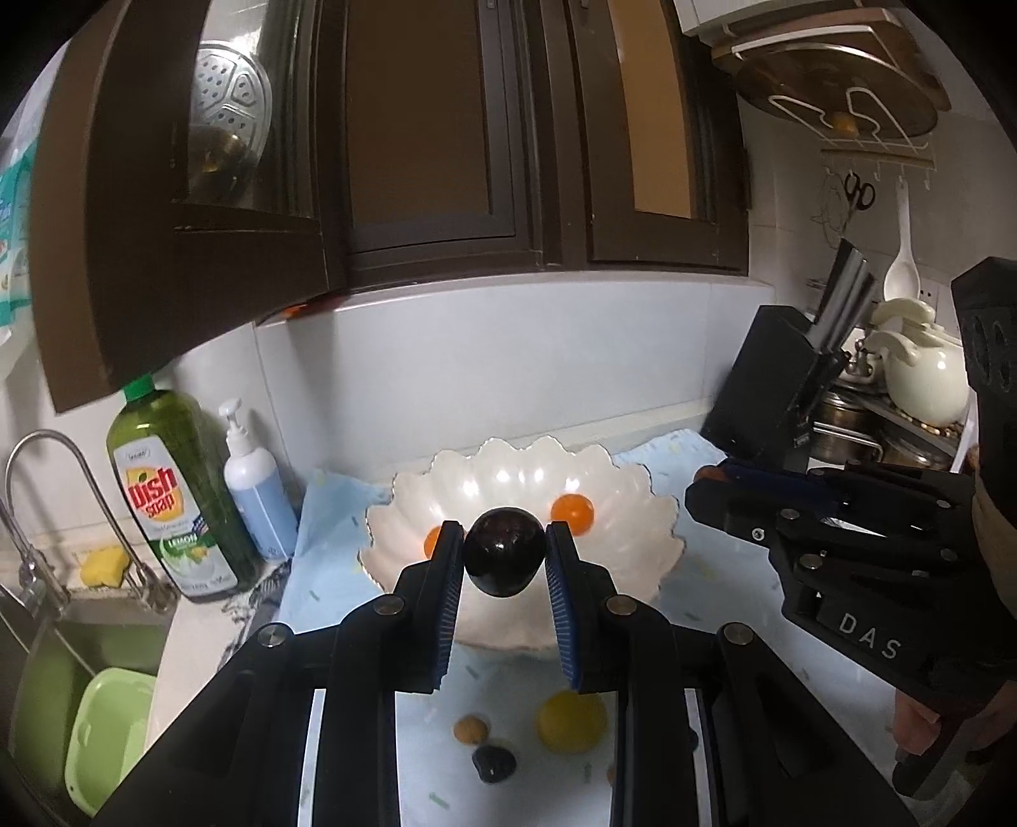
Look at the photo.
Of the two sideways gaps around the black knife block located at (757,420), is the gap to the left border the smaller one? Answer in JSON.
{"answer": "no"}
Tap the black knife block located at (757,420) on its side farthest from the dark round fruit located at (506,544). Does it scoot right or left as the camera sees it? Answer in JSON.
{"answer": "left"}
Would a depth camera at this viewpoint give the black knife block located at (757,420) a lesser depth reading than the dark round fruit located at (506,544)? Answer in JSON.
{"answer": "no"}
